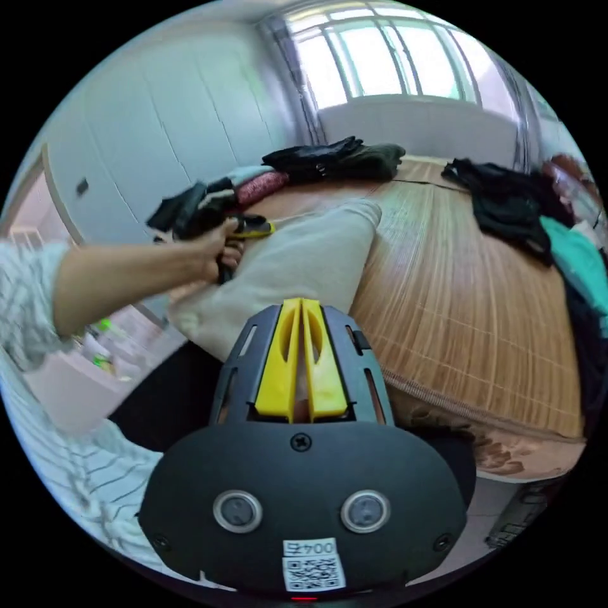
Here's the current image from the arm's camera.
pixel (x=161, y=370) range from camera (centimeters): 23.6
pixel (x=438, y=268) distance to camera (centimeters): 26.2
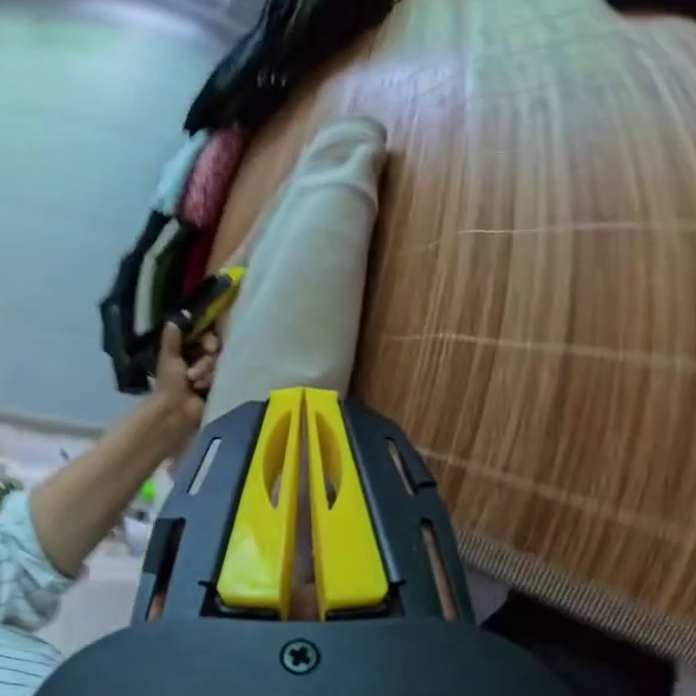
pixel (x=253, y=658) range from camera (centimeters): 3.5
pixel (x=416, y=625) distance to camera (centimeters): 4.2
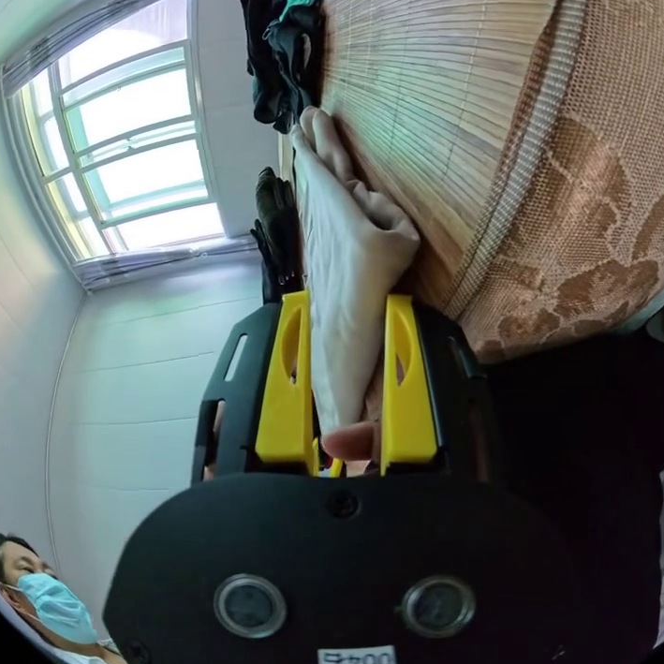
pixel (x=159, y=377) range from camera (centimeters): 210.2
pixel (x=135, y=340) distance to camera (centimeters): 228.2
